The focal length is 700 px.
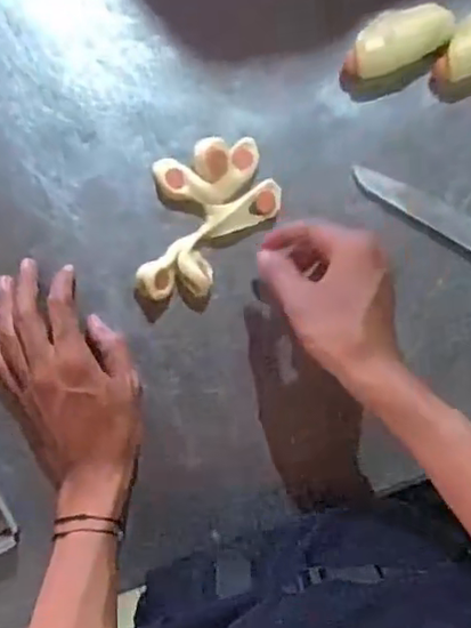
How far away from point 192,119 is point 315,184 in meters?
0.112

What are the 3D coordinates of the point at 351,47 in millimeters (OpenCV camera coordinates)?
(93, -209, 588)

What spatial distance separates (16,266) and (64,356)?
3.71 inches

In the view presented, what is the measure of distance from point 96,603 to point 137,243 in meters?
0.276

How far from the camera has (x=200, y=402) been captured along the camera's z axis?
0.560m

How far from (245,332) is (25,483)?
215mm

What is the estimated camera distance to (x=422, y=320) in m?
0.587

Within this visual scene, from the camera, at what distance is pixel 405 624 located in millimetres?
359

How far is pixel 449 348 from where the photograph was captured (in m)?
0.587

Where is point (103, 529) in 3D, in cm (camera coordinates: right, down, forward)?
(-9.4, 15.3, 47.6)

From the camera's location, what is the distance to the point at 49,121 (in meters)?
0.564

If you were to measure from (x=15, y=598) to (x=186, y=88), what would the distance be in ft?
1.418

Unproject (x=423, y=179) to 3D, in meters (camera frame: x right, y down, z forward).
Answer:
(0.155, -0.107, 0.592)

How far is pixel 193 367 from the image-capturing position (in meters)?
0.561

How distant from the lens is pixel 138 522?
0.542 m

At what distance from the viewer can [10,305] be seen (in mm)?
528

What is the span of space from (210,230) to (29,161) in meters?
0.149

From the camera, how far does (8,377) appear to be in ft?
1.711
